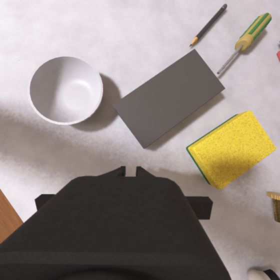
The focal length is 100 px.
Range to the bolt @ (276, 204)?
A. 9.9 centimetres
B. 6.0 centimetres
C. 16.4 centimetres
C
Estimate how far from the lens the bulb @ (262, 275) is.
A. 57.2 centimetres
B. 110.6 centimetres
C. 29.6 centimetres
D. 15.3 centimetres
D
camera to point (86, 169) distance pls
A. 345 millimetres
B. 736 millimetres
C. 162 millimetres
C
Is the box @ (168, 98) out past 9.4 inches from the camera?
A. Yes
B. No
B
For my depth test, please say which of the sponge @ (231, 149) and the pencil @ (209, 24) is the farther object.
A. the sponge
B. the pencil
B
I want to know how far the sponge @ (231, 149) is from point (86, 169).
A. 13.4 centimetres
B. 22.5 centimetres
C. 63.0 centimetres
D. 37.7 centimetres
B
